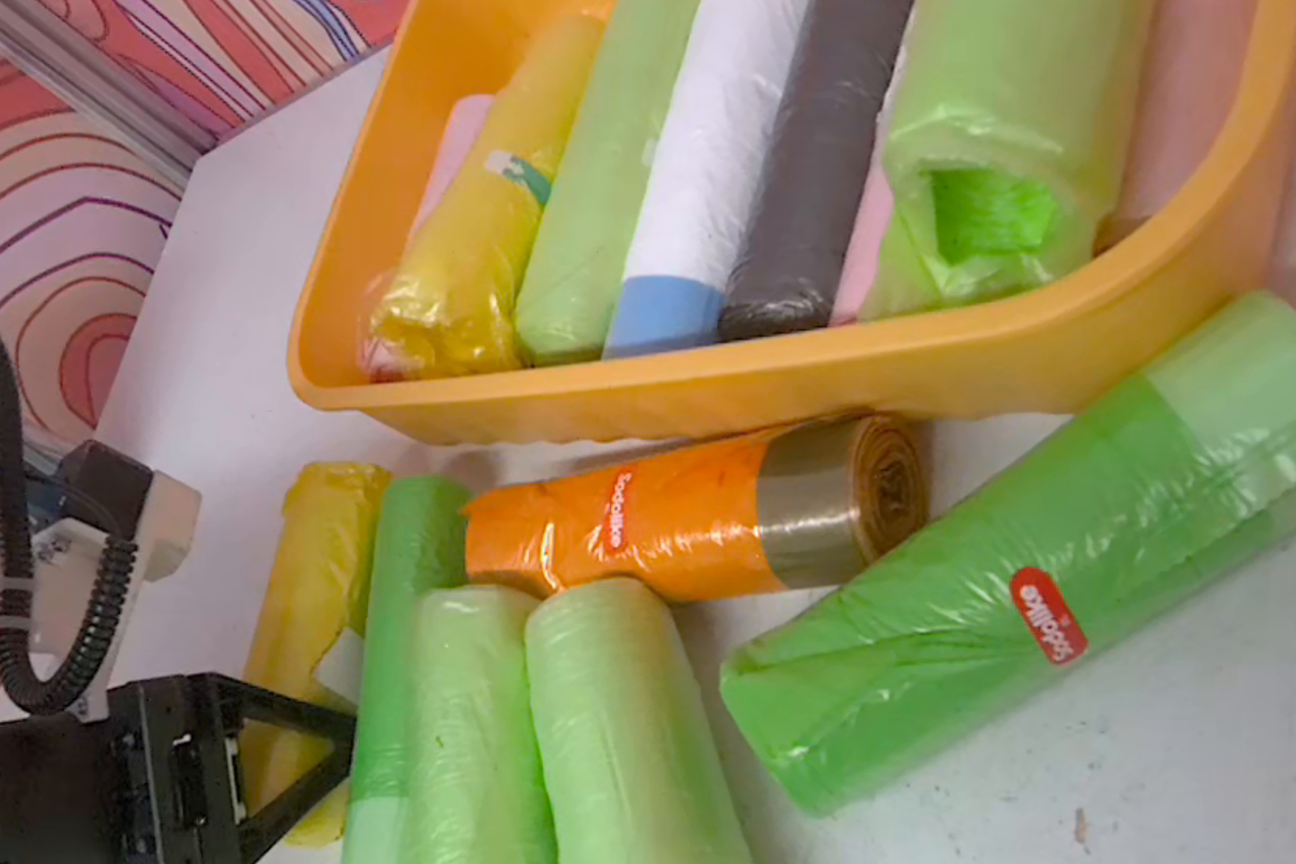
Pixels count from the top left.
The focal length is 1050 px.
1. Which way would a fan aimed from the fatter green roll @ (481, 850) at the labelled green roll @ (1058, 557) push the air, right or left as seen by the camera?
right
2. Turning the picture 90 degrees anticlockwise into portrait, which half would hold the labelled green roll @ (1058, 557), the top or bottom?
top
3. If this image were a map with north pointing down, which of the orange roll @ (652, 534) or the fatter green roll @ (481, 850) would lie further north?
the fatter green roll
